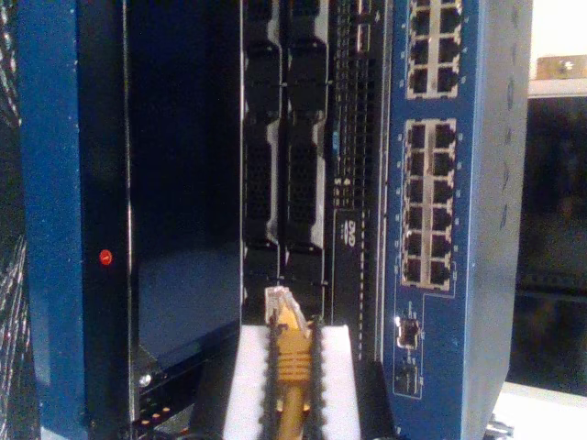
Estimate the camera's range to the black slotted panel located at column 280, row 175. approximately 31.7 cm
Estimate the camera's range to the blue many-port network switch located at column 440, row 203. approximately 29.2 cm
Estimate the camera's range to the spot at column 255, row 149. approximately 32.2 cm
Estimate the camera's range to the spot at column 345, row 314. approximately 31.0 cm
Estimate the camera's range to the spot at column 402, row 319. approximately 30.7 cm
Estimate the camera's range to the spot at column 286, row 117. approximately 31.2 cm
